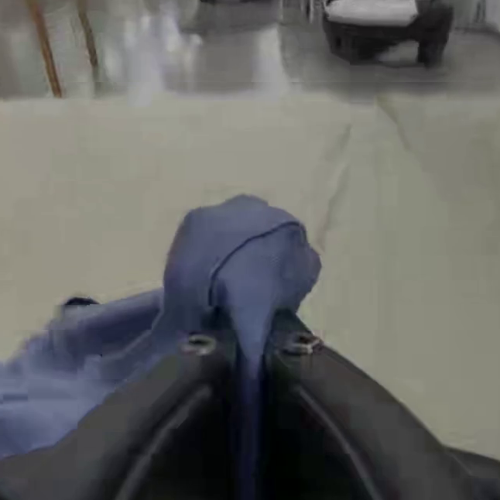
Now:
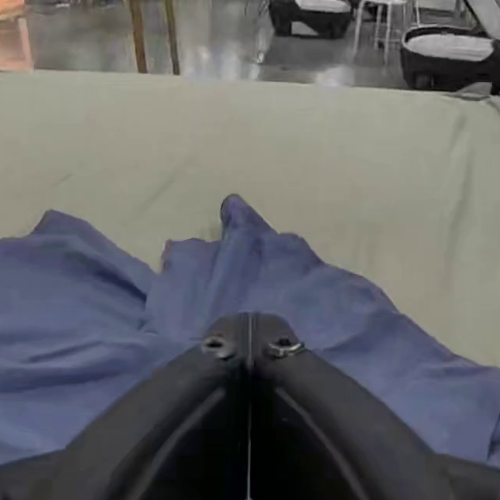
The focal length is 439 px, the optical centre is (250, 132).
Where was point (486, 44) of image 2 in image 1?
[410, 5]
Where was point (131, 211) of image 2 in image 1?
out of view
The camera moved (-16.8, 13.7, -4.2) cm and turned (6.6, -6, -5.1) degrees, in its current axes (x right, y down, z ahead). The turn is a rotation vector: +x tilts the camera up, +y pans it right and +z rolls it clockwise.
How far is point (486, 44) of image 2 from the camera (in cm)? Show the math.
In image 1: (410, 5)
Lens distortion: too large to triangulate
Estimated depth ≈ 217.3 cm
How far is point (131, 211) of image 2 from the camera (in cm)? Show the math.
In image 1: out of view, so can't triangulate
Estimated depth ≈ 50.6 cm
